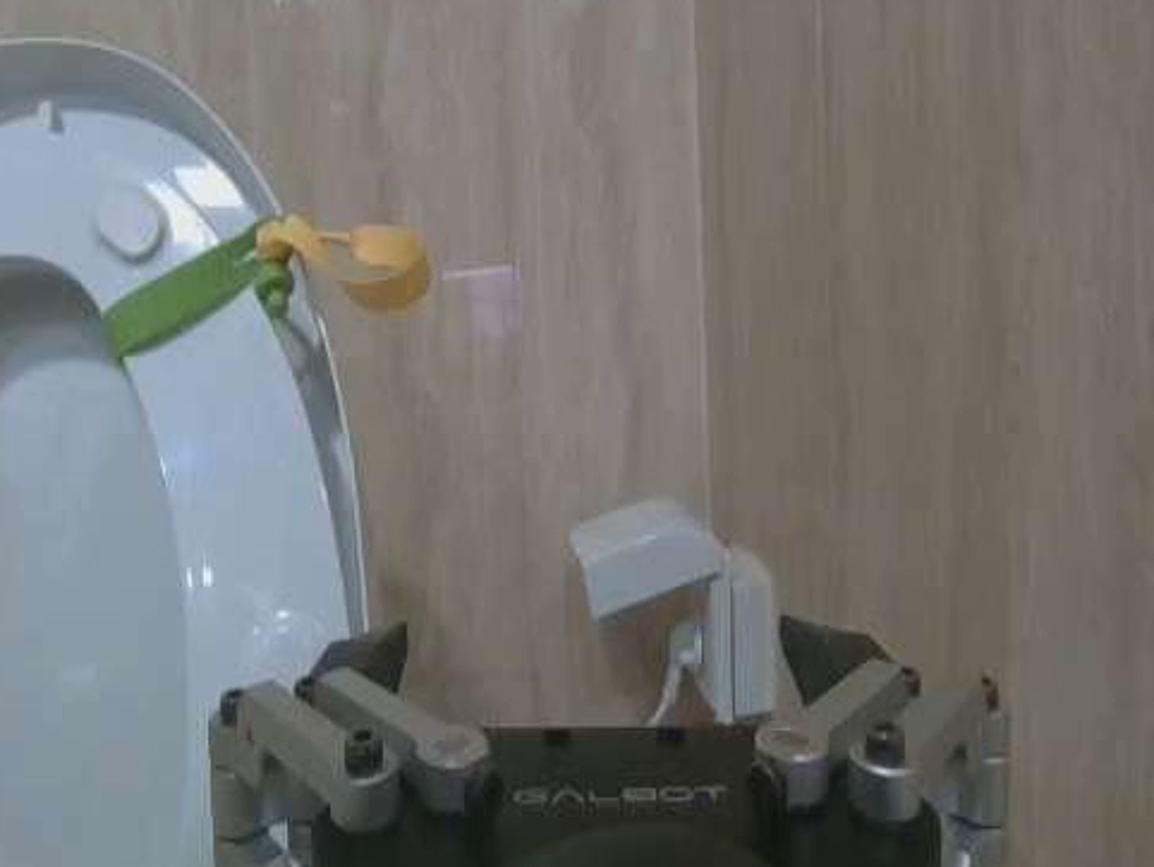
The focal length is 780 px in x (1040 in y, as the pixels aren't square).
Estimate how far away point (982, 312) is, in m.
0.393
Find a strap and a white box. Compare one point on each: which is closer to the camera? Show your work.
Strap: at (195, 293), depth ≈ 42.6 cm
White box: at (671, 568), depth ≈ 65.9 cm
Compare the depths: 42.6 < 65.9
Closer: strap
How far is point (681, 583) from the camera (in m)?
0.657
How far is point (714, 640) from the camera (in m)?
0.665
